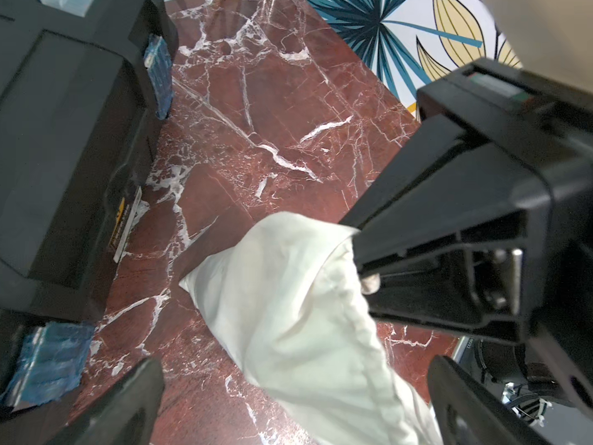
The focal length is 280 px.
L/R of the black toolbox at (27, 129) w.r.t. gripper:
Left
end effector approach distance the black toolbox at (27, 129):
11.6 centimetres
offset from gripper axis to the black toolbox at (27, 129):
Left: 16.8 centimetres, up: 5.1 centimetres
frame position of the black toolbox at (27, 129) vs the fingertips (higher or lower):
Higher
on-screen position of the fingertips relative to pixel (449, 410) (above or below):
Above
